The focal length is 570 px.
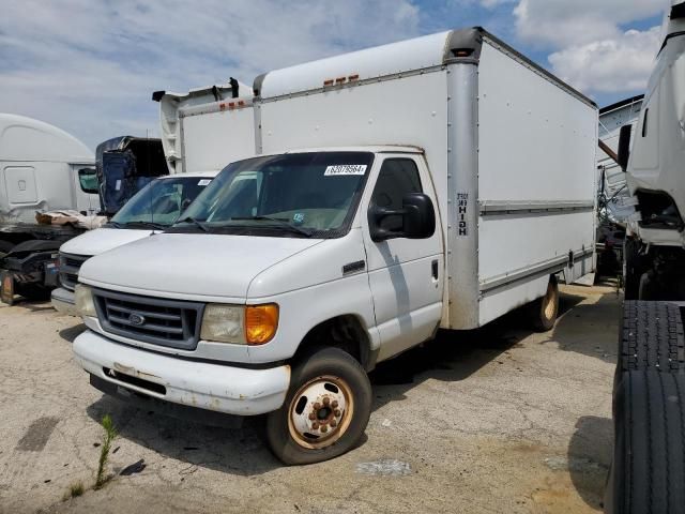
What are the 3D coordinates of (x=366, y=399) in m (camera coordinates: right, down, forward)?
(0.17, 0.99, 3.98)

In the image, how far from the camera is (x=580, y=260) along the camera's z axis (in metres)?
8.40

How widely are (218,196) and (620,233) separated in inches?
394

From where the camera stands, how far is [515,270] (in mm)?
5879

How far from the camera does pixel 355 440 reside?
3.98 meters

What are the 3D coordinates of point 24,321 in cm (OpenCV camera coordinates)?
(-458, 93, 827)

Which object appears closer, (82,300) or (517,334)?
(82,300)

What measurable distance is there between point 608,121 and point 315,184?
34.6 feet

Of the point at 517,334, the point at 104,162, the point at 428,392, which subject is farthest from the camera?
the point at 104,162

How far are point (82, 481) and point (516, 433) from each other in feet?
9.94

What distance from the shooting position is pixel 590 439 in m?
4.19

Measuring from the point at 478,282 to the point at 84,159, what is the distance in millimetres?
11040

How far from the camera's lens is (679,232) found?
4.56 m

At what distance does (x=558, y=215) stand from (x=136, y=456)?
5636mm

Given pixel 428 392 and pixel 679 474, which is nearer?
pixel 679 474

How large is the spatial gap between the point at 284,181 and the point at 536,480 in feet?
9.30

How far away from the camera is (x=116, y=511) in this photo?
3316 millimetres

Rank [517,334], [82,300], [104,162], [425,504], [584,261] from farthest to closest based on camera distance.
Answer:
[104,162] → [584,261] → [517,334] → [82,300] → [425,504]

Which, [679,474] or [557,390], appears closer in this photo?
[679,474]

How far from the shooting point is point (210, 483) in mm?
3613

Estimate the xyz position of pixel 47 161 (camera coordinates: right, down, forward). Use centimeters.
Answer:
(-633, -206, 1234)

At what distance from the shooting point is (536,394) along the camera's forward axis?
5.10 meters

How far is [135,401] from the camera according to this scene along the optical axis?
3.85 metres
